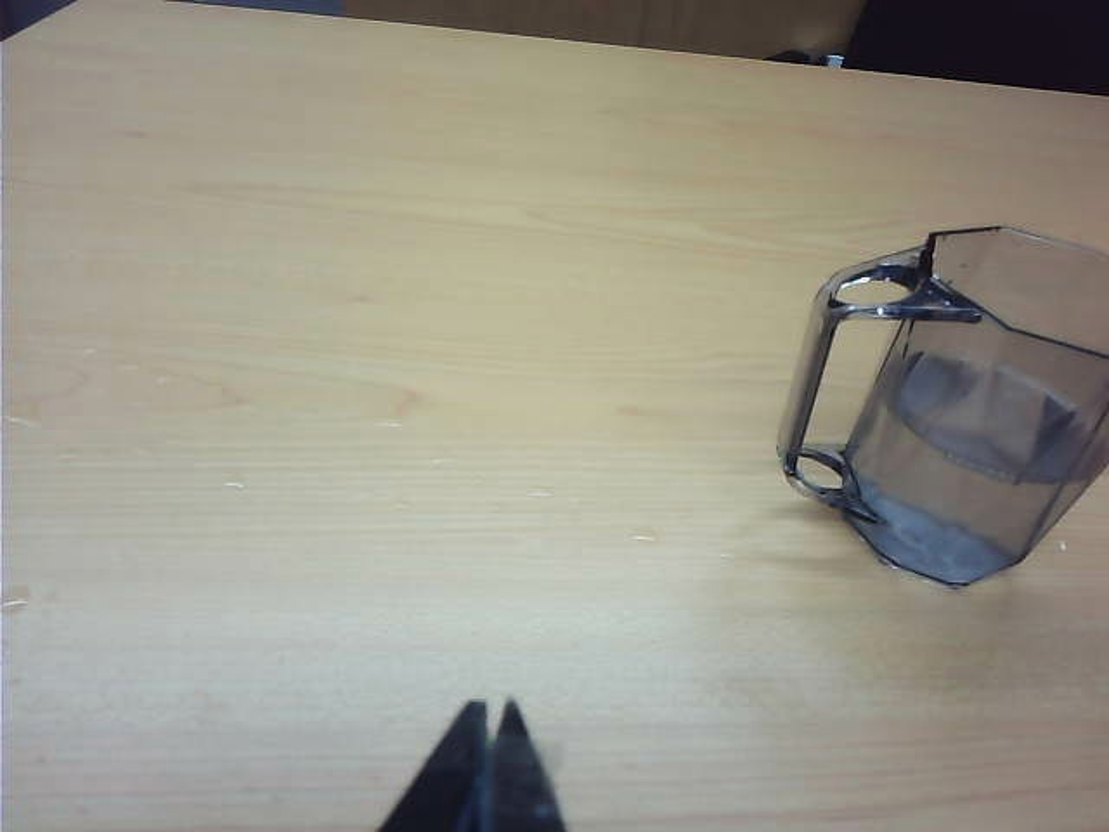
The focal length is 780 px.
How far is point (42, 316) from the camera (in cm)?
35.3
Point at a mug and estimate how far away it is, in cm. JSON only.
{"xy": [971, 425], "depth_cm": 24.3}
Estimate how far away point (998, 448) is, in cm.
24.2
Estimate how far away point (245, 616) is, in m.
0.242
